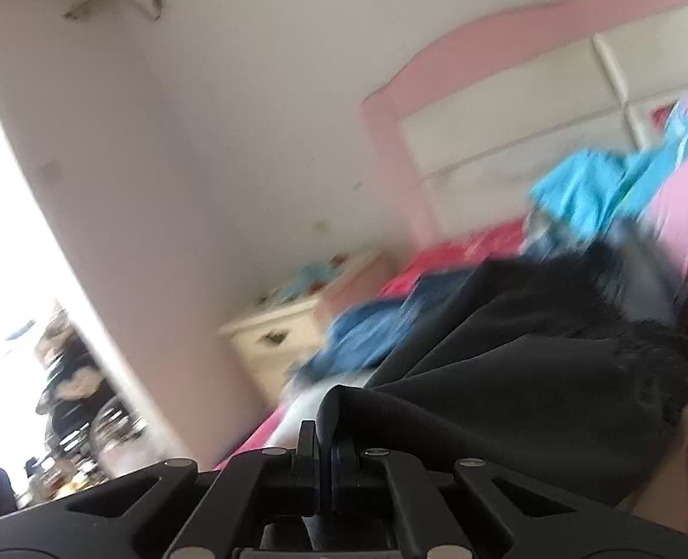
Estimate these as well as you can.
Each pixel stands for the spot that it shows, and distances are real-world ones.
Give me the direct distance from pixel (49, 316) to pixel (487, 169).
175 centimeters

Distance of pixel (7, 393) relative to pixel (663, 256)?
319 centimeters

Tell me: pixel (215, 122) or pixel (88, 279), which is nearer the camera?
Pixel (88, 279)

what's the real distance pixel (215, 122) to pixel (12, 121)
83 centimeters

